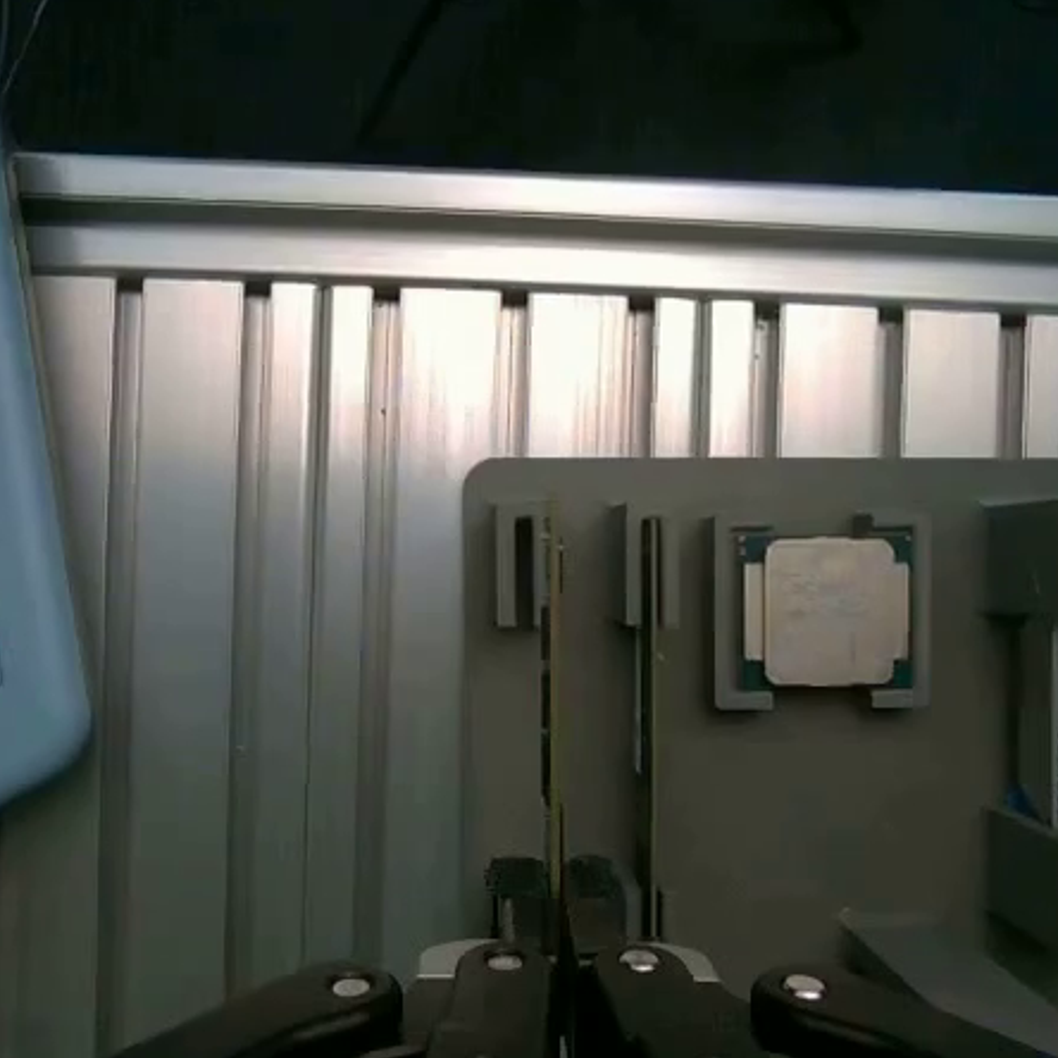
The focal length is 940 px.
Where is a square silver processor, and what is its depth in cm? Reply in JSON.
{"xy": [825, 601], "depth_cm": 27.3}
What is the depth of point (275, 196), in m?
0.289
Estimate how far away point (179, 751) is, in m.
0.287
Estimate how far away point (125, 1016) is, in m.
0.287
